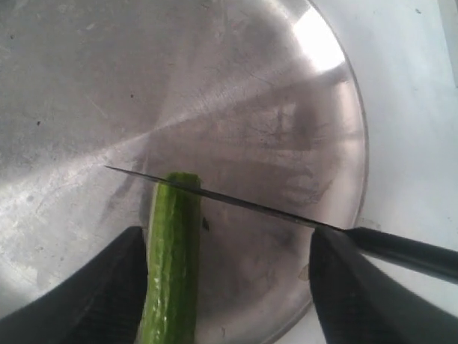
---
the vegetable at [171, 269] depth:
6.6 inches.
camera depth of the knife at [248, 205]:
8.2 inches.
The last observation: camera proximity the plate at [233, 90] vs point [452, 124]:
The plate at [233, 90].
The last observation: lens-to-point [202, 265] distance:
7.8 inches.
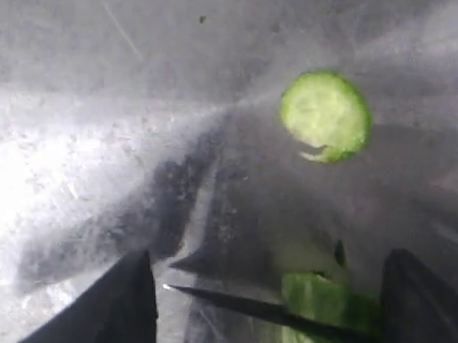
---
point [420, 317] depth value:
3.7 inches.
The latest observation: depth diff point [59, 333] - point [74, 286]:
-1.9 inches.
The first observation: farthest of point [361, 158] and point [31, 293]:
Point [361, 158].
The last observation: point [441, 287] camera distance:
3.8 inches.
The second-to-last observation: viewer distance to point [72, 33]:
7.9 inches.
